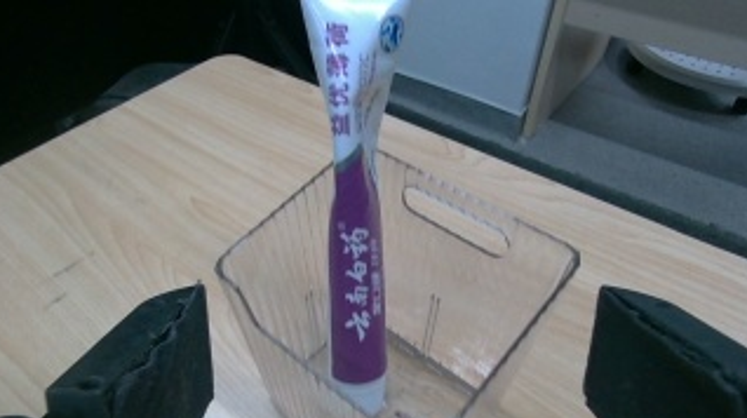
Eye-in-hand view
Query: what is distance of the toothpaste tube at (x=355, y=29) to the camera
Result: 17.4 cm
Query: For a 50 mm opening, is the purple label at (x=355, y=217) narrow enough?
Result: yes
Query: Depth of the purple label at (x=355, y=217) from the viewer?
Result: 20.5 cm
